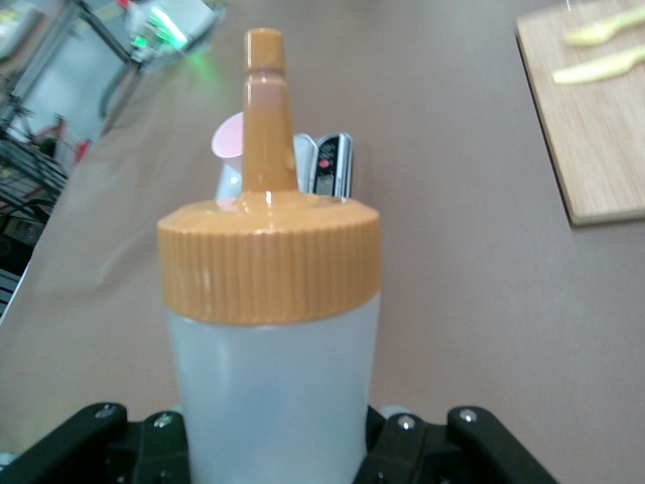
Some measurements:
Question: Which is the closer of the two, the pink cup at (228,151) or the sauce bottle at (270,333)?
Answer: the sauce bottle

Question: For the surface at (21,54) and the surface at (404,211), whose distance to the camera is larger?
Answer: the surface at (21,54)

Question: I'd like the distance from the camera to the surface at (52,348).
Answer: roughly 59.0 cm

